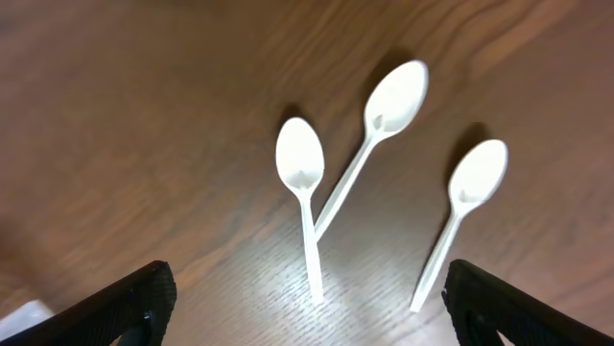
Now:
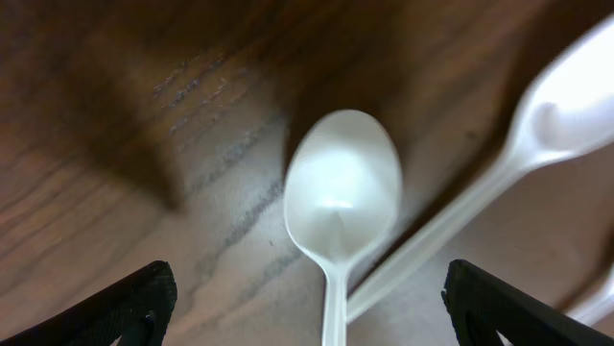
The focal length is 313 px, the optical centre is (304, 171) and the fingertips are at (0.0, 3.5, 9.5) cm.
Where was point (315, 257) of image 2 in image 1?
[293, 189]
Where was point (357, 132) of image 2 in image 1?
[302, 130]
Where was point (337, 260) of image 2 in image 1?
[303, 190]
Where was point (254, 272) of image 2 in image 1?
[268, 207]
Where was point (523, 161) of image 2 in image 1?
[375, 139]
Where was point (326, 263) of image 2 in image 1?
[298, 192]
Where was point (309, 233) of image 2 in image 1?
[290, 178]
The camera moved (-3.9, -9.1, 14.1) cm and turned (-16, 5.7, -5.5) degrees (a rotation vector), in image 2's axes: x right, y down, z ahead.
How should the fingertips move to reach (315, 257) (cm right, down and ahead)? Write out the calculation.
Match in image 1: (293, 189)
Lens distortion: small
Without the rotation = (293, 189) rotated by (16, -5.7, 5.5) degrees = (263, 98)
Shift in y = 98 − 257 = -159 px
Pixels from centre = 98 − 171 = -73 px
Depth = (focal length × move down − pixels from centre × move ahead) ÷ shift = (313 × (-9.1) − (-73) × 14.1) ÷ (-159) = (-2848.3 − (-1029.3)) ÷ (-159) = -1819 ÷ (-159) = 11.4 cm
Right of the camera = (x − centre x) × depth ÷ focal length = (315 − 304) × 11.4 ÷ 313 = 0.4 cm
Down from the camera = (y − centre y) × depth ÷ focal length = (257 − 171) × 11.4 ÷ 313 = 3.1 cm
From the fingertips = (right, down, depth) − fingertips = (0.4, 3.1, 11.4) − (0.0, 3.5, 9.5) = (0.4, -0.4, 1.9) cm
Between the fingers? no
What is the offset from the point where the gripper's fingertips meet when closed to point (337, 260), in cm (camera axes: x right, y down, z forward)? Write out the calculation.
Match in image 1: (303, 190)
Lens distortion: small
Without the rotation = (303, 190) rotated by (16, -5.7, 5.5) degrees = (274, 100)
Shift in y = 100 − 260 = -160 px
Pixels from centre = 100 − 171 = -71 px
Depth = (focal length × move down − pixels from centre × move ahead) ÷ shift = (313 × (-9.1) − (-71) × 14.1) ÷ (-160) = (-2848.3 − (-1001.1)) ÷ (-160) = -1847.2 ÷ (-160) = 11.5 cm
Right of the camera = (x − centre x) × depth ÷ focal length = (337 − 304) × 11.5 ÷ 313 = 1.2 cm
Down from the camera = (y − centre y) × depth ÷ focal length = (260 − 171) × 11.5 ÷ 313 = 3.3 cm
From the fingertips = (right, down, depth) − fingertips = (1.2, 3.3, 11.5) − (0.0, 3.5, 9.5) = (1.2, -0.2, 2.0) cm
Between the fingers? no
